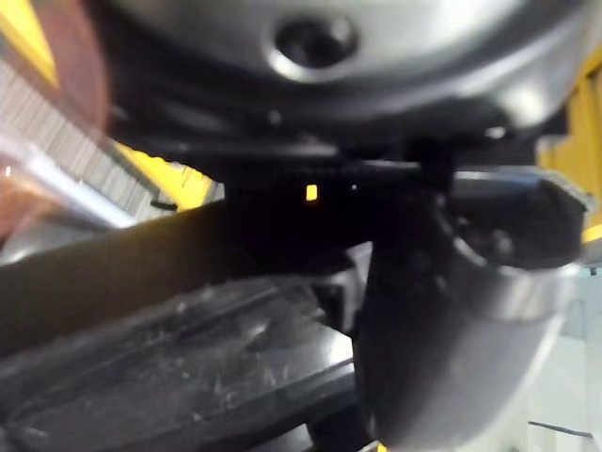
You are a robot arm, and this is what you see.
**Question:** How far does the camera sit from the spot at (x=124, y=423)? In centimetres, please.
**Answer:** around 7 centimetres

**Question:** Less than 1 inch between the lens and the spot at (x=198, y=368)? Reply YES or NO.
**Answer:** NO

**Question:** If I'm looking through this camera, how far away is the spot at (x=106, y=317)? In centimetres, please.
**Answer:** around 6 centimetres

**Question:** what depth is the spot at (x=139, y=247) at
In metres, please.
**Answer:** around 0.08 metres

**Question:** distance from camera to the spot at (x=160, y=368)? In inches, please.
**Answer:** around 3 inches

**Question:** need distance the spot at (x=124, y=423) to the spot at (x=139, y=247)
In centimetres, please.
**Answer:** around 5 centimetres

